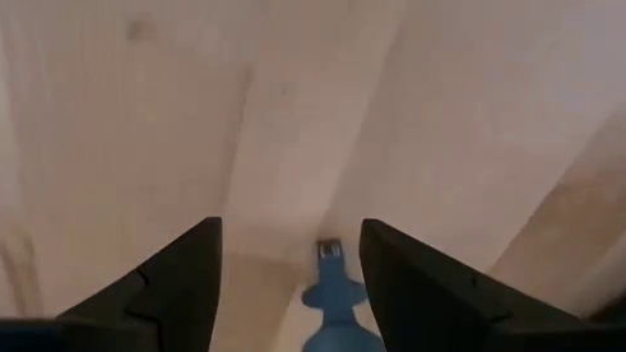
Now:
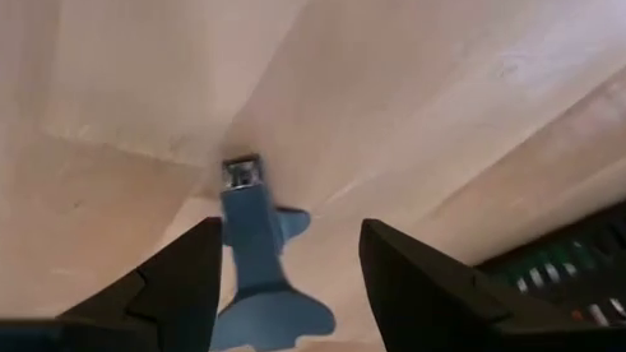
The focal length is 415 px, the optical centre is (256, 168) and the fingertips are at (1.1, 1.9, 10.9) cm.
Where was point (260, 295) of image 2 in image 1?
[336, 328]
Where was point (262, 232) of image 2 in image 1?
[343, 290]
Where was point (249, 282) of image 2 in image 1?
[330, 319]
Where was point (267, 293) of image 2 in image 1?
[341, 327]
